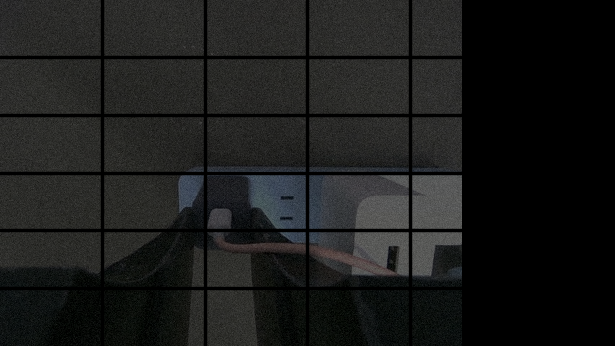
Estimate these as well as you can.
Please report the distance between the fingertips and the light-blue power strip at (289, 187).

Approximately 0.045 meters.

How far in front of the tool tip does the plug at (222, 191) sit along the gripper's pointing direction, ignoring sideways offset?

The plug at (222, 191) is 0.005 meters ahead.

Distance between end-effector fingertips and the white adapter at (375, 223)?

The white adapter at (375, 223) is 0.071 meters away.

